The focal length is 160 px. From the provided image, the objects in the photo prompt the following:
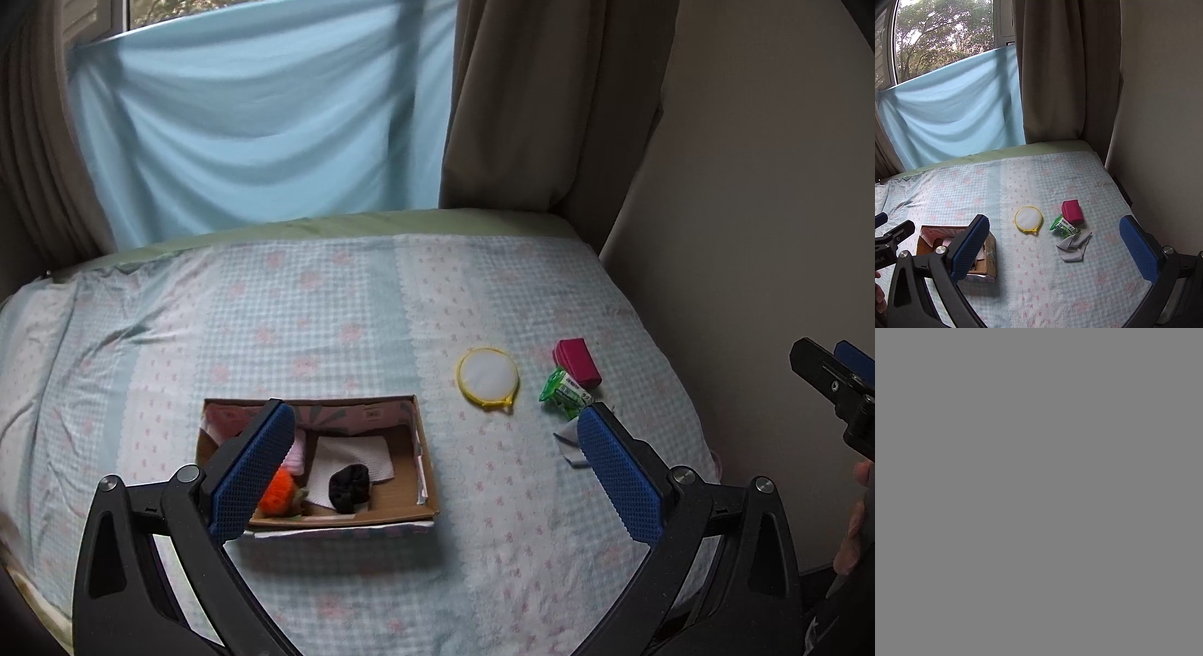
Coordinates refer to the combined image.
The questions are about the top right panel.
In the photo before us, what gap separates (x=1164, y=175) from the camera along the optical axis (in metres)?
0.511

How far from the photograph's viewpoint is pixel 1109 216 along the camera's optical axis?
557mm

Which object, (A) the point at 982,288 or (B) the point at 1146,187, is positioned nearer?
(A) the point at 982,288

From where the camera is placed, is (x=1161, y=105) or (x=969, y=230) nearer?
(x=969, y=230)

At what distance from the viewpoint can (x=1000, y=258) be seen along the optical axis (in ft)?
1.572

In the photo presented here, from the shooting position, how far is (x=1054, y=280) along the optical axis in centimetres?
40.4

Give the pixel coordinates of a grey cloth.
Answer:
[1073,246]

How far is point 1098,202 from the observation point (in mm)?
617

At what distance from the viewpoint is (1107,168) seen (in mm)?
1067

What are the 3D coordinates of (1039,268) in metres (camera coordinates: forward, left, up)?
(0.440, 0.006, -0.356)

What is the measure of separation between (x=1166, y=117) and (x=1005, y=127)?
3.372 ft

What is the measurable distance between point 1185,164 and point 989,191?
87.0 centimetres

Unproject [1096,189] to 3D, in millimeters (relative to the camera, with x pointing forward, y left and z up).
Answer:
(671, -263, -117)

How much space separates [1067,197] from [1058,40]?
754 mm

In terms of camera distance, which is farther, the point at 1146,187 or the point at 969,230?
the point at 1146,187

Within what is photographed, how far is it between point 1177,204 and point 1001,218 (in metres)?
0.755

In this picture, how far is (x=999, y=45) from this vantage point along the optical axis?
0.756 meters

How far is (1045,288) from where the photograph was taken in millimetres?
382
